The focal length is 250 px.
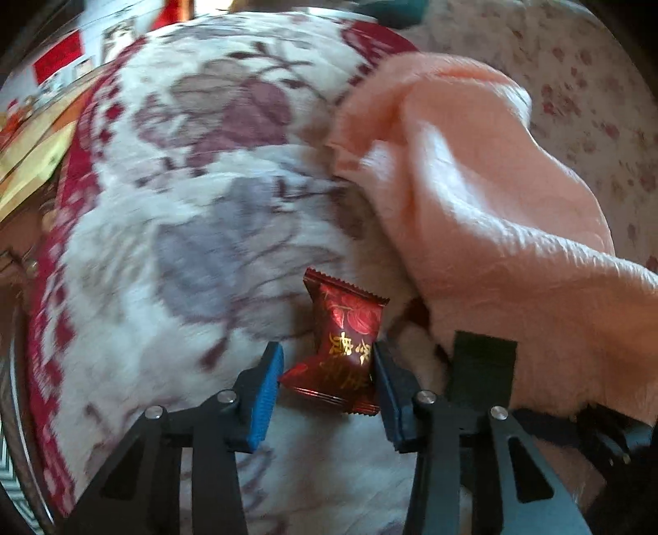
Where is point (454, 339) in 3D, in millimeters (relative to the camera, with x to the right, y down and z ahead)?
(85, 37, 149)

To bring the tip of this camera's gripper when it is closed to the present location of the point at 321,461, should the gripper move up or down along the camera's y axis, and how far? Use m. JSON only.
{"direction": "down", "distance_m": 0.058}

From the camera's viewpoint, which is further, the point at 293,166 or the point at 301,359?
the point at 293,166

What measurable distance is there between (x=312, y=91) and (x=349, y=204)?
14.2cm

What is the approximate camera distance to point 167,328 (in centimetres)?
12.4

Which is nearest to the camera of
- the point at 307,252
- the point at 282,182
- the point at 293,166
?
the point at 307,252

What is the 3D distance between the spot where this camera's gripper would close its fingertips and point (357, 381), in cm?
3.0

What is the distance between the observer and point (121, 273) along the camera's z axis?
13.0cm

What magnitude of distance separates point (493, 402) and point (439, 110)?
21.9 cm

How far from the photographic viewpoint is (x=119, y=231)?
144mm

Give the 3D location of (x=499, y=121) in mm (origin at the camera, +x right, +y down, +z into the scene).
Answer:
(125, -117, 121)

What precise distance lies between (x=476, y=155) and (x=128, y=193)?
293 millimetres

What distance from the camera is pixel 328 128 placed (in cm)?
23.5

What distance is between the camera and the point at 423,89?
0.155 m

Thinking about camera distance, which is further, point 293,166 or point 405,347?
point 293,166

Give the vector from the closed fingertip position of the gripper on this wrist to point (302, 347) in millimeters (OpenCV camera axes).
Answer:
(-12, 0, 5)

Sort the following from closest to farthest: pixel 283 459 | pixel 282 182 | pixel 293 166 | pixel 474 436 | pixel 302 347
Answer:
1. pixel 474 436
2. pixel 283 459
3. pixel 302 347
4. pixel 282 182
5. pixel 293 166

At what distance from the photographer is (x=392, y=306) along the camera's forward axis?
165 millimetres

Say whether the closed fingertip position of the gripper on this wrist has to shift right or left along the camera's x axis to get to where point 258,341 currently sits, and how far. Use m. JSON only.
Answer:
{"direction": "left", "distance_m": 0.036}

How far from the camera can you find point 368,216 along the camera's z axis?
7.71 inches

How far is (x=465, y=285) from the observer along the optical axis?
135mm

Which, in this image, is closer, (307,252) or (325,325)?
(325,325)

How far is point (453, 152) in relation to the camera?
0.148 meters

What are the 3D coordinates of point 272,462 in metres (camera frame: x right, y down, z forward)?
(-0.027, 0.091, 0.104)

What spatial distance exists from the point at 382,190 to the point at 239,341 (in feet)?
0.444

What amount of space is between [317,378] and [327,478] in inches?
2.37

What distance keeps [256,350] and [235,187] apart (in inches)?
4.84
